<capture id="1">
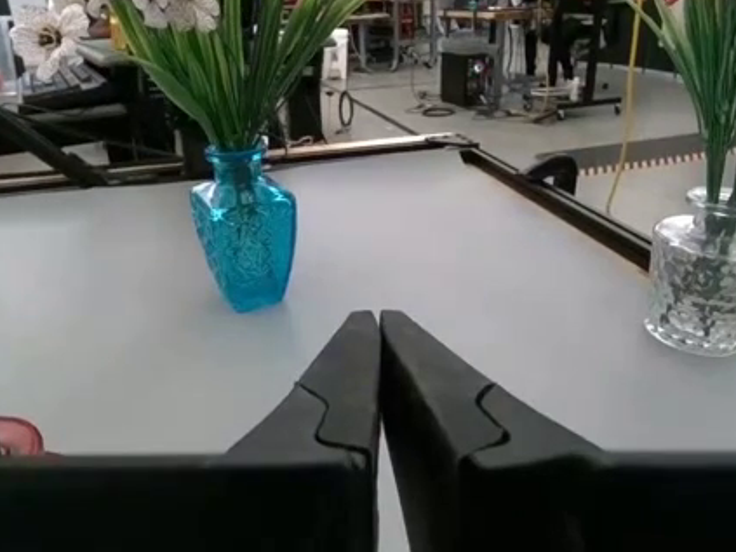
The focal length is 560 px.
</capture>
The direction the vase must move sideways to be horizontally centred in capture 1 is right.
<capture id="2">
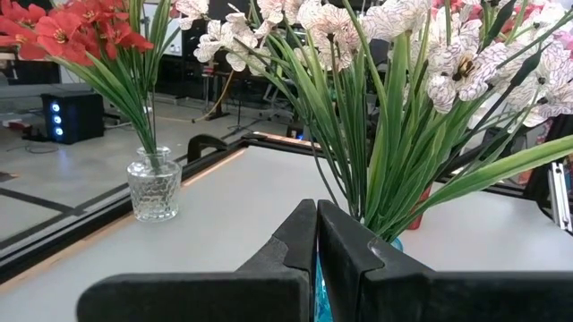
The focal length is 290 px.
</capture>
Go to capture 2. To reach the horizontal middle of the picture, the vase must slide right.
